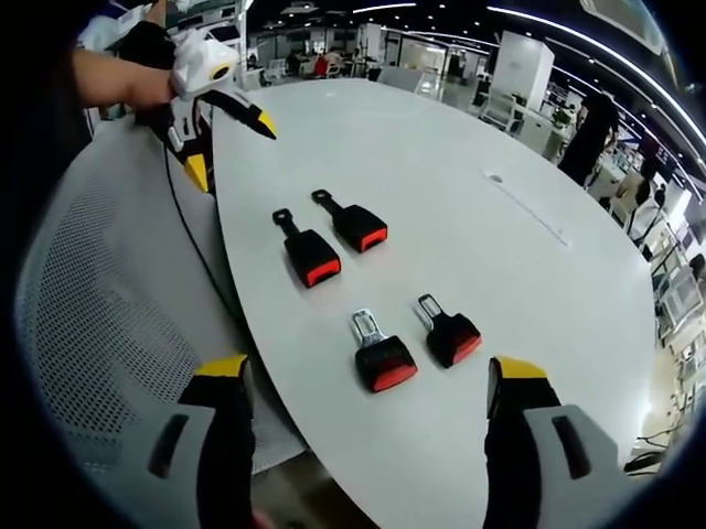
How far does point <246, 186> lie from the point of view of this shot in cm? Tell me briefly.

The distance from the camera to point <246, 186> is 41.5 cm.

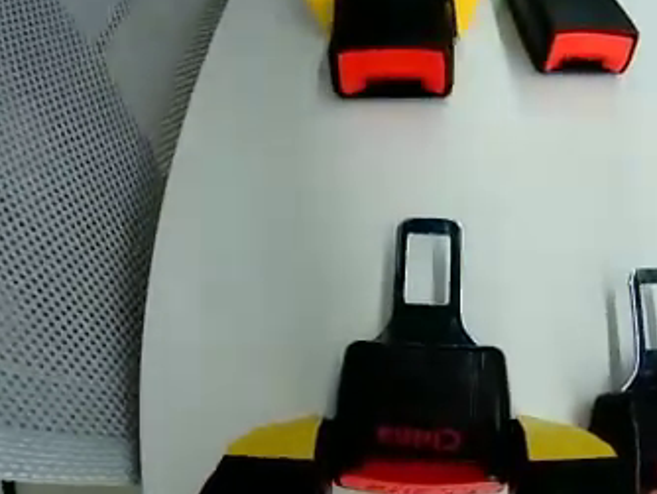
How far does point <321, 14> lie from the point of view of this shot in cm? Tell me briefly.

The distance from the camera to point <321, 14> is 17.4 cm.

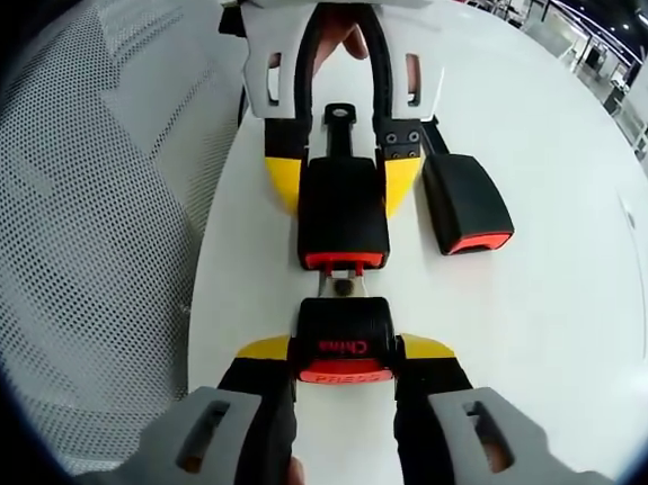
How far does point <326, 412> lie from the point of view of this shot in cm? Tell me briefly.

The distance from the camera to point <326, 412> is 11.2 cm.

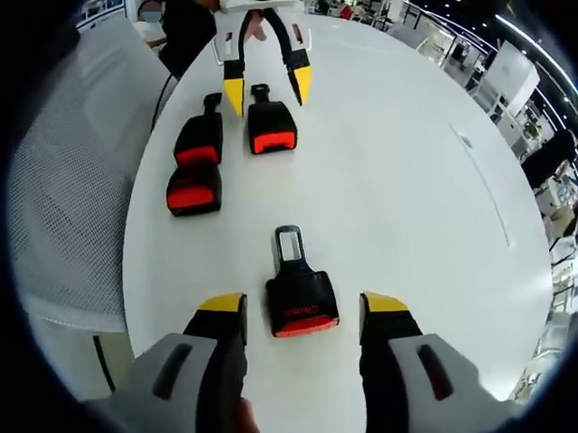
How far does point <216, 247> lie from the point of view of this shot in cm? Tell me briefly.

The distance from the camera to point <216, 247> is 15.7 cm.

